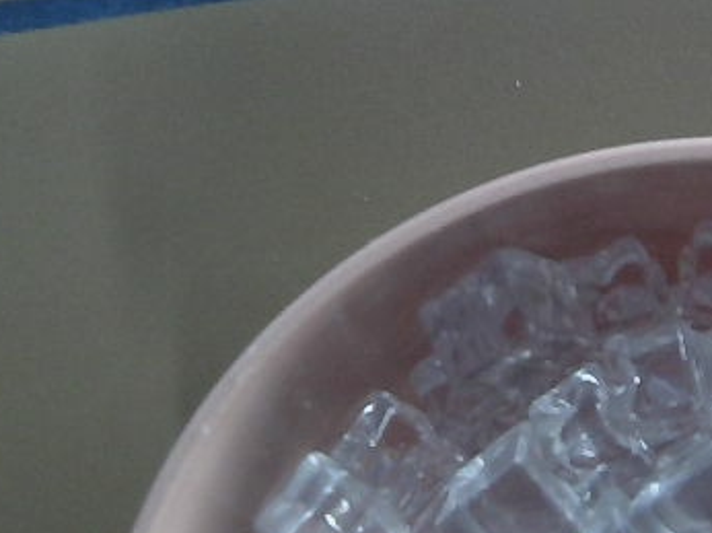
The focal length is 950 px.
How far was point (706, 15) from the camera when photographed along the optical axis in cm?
22.9

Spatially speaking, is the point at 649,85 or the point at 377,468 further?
the point at 649,85

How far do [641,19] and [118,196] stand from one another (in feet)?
0.50

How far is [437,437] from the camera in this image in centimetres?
20.2

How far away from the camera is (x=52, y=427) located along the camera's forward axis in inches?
11.23

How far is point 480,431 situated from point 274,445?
0.04 meters

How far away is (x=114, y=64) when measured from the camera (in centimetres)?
27.4

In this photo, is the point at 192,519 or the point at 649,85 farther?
the point at 649,85

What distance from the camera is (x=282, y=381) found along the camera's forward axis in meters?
0.18

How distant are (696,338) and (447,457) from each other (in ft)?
0.19

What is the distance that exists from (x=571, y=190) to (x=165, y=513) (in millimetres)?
88

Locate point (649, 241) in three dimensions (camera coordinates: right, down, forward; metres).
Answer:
(0.057, -0.005, 0.182)

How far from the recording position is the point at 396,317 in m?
0.19

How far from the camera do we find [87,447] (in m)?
0.28

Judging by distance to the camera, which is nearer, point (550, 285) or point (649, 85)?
point (550, 285)

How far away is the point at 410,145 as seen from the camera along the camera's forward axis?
9.93 inches

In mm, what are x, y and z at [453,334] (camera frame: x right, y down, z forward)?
(20, 14, 194)

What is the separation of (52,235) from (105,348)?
0.117 feet

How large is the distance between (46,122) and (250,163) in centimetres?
6.2

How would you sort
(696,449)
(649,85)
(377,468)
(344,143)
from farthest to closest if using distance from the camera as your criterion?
(344,143), (649,85), (377,468), (696,449)

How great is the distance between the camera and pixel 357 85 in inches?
10.05

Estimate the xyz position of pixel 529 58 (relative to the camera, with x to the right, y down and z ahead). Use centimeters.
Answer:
(4.5, -5.4, 24.2)

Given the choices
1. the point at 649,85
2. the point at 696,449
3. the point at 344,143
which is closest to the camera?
the point at 696,449
